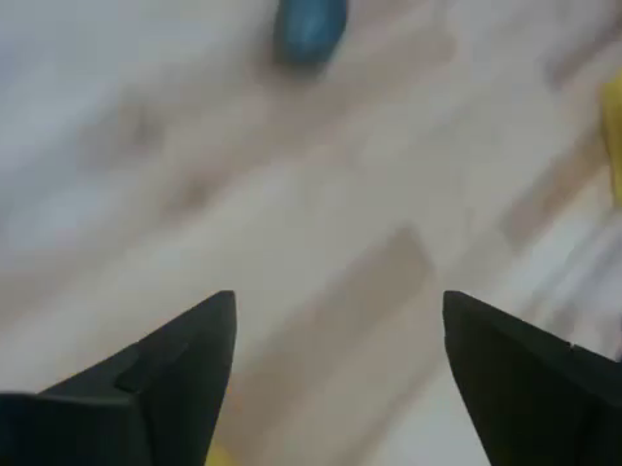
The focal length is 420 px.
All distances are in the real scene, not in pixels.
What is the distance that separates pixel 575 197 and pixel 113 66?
0.436m

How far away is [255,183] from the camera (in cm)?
27.8

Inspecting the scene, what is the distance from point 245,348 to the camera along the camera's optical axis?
0.866ft

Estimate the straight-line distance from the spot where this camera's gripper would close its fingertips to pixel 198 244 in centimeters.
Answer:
16.8

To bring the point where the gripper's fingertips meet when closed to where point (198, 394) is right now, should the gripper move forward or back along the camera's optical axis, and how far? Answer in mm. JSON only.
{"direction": "back", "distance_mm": 32}

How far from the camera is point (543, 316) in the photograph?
15.44 inches

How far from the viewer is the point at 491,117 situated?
387 millimetres

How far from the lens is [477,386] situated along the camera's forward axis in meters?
0.088

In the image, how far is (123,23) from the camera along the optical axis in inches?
9.84

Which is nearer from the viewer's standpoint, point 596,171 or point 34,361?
point 34,361

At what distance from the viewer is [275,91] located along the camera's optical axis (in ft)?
0.954

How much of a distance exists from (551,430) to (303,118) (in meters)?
0.262

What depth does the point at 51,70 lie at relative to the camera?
0.230 metres

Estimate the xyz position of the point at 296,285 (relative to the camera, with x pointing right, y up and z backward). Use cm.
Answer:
(-1.0, -3.5, -28.4)

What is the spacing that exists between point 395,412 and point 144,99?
27.5 centimetres

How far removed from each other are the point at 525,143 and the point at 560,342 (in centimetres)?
38.2

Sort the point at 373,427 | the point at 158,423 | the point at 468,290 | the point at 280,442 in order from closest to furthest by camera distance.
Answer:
1. the point at 158,423
2. the point at 280,442
3. the point at 373,427
4. the point at 468,290

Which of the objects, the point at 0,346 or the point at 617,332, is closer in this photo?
the point at 0,346

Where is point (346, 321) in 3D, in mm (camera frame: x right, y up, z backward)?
(25, -63, -299)

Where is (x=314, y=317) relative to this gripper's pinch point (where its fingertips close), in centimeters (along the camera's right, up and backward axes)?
(-0.7, -3.8, -17.8)

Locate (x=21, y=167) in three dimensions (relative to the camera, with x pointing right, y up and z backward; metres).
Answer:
(-0.153, 0.035, -0.219)

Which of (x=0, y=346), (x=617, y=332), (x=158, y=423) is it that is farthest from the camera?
(x=617, y=332)

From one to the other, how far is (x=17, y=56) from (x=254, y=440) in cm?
25.9

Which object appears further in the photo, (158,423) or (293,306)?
(293,306)

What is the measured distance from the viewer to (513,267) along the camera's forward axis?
1.250ft

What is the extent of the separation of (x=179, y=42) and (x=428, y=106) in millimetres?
203

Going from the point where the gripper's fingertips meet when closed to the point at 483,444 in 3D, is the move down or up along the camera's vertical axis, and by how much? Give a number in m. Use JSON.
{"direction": "down", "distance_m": 0.024}
